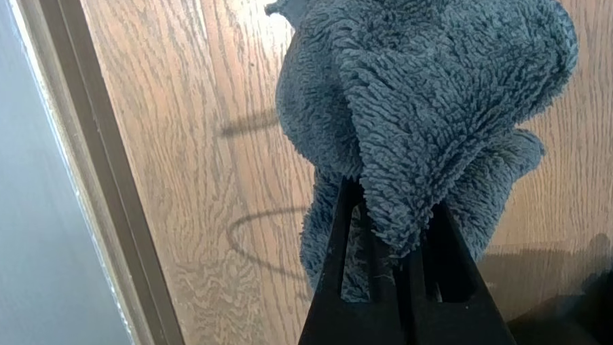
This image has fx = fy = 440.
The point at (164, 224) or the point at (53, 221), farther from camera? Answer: The point at (164, 224)
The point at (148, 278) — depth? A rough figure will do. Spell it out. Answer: Five hundred thirty-eight millimetres
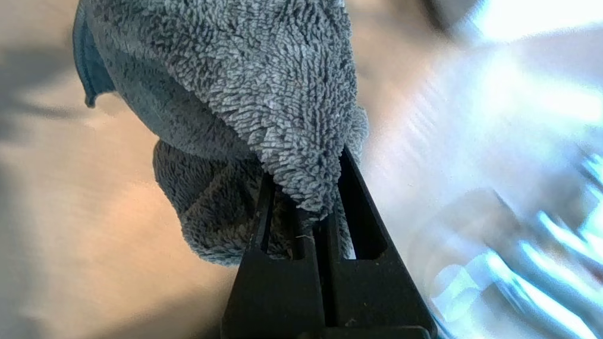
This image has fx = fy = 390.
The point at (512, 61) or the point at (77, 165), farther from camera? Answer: The point at (512, 61)
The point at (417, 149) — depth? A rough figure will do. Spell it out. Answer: Six hundred sixty-seven millimetres
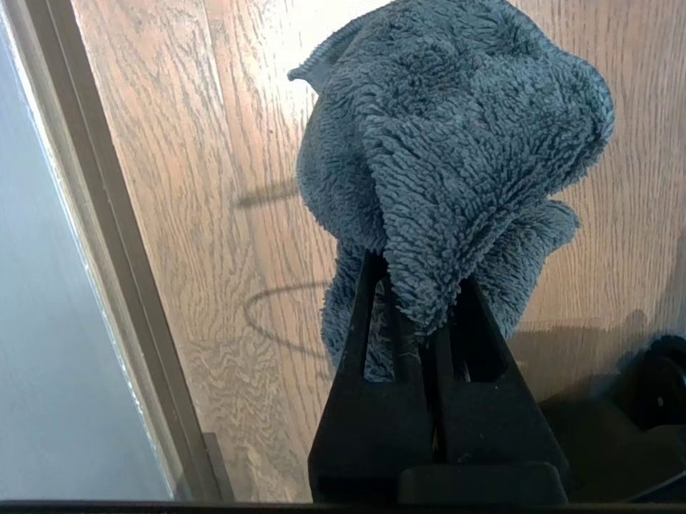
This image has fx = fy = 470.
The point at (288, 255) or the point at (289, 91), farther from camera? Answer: The point at (288, 255)
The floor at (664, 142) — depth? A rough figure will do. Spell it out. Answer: Four hundred thirty-three millimetres
